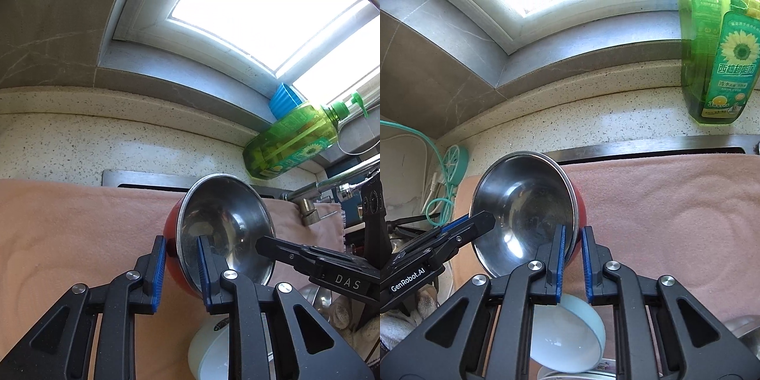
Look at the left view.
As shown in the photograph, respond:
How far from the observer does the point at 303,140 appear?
0.836ft

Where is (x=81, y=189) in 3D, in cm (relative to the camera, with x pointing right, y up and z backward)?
(-11.7, 0.1, -16.9)

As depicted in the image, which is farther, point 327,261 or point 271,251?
point 271,251

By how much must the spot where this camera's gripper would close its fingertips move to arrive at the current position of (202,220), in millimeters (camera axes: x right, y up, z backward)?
(18, 8, -42)

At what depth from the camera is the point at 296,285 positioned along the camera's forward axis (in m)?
0.283

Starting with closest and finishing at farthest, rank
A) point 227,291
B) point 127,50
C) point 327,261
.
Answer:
1. point 227,291
2. point 327,261
3. point 127,50

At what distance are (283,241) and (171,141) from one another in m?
0.232

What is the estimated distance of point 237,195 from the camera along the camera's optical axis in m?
0.167

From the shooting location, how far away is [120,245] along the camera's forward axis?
0.169 metres

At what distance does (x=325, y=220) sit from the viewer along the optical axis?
0.440m

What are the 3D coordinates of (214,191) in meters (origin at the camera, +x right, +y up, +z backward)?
(0.023, -0.002, -0.165)

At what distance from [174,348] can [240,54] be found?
501 mm

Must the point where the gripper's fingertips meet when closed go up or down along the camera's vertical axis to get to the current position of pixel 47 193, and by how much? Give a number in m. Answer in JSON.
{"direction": "up", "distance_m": 0.035}

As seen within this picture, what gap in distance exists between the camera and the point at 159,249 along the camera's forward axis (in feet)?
0.335

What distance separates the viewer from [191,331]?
16.5cm

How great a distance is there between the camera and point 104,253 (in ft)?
0.519

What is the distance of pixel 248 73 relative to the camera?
0.330 meters

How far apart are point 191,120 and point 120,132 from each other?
123 mm

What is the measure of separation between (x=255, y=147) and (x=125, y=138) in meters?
0.250

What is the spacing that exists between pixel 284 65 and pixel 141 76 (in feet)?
1.174

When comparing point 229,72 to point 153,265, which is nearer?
point 153,265

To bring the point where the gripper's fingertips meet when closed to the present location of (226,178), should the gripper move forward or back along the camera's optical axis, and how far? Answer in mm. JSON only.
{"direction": "forward", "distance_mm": 21}

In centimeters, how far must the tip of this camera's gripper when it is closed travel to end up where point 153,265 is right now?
4.4

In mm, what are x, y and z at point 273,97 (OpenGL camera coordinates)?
(207, 227, -361)

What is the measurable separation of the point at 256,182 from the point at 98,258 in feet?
1.097

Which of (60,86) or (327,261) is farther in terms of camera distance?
(60,86)

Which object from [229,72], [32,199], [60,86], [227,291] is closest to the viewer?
[227,291]
